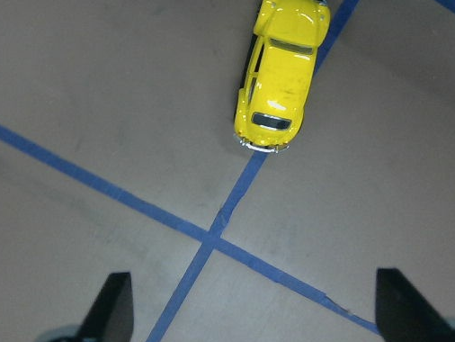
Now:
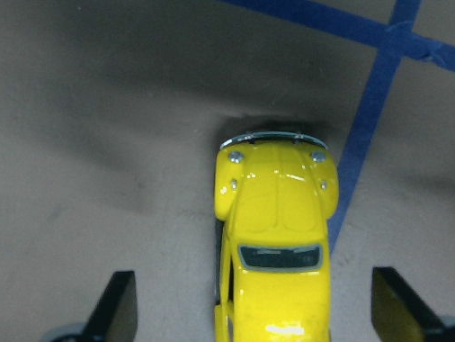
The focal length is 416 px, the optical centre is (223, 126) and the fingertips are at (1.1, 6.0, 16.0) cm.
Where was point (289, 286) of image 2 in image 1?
[292, 59]
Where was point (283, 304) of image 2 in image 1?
[288, 67]
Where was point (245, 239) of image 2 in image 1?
[273, 35]
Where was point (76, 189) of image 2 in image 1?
out of view
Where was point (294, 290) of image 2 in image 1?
[295, 62]
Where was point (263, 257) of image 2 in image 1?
[281, 44]
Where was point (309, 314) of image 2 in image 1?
[300, 76]
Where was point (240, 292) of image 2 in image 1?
[266, 57]
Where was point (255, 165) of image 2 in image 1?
[286, 2]
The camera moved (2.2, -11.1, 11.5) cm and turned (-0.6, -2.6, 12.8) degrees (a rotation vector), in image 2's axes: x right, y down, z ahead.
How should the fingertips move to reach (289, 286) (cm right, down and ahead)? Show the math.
Same point in image 1: (292, 59)
Lens distortion: small
With the camera's turn undone = (292, 59) rotated by (0.6, 2.6, -12.8) degrees = (294, 38)
Parallax in y = 38 - 286 = -248 px
Pixels from centre = 38 - 126 = -88 px
Depth = (focal length * move down - pixels from centre * move ahead) / parallax = (416 * (-11.1) - (-88) * 11.5) / (-248) = (-4617.6 - (-1012)) / (-248) = -3605.6 / (-248) = 14.5 cm
Right of the camera = (x - centre x) * depth / focal length = (289 - 223) * 14.5 / 416 = 2.3 cm
Down from the camera = (y - centre y) * depth / focal length = (286 - 126) * 14.5 / 416 = 5.6 cm
Offset = (right, down, depth) - fingertips = (2.3, 5.6, 14.5) - (1.1, 6.0, 16.0) = (1.2, -0.4, -1.5) cm
Between the fingers? yes
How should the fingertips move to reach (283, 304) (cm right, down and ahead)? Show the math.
Same point in image 1: (288, 67)
Lens distortion: small
With the camera's turn undone = (288, 67) rotated by (0.6, 2.6, -12.8) degrees = (292, 47)
Parallax in y = 47 - 304 = -257 px
Pixels from centre = 47 - 126 = -79 px
Depth = (focal length * move down - pixels from centre * move ahead) / parallax = (416 * (-11.1) - (-79) * 11.5) / (-257) = (-4617.6 - (-908.5)) / (-257) = -3709.1 / (-257) = 14.4 cm
Right of the camera = (x - centre x) * depth / focal length = (283 - 223) * 14.4 / 416 = 2.1 cm
Down from the camera = (y - centre y) * depth / focal length = (304 - 126) * 14.4 / 416 = 6.2 cm
Offset = (right, down, depth) - fingertips = (2.1, 6.2, 14.4) - (1.1, 6.0, 16.0) = (1.0, 0.2, -1.6) cm
Between the fingers? yes
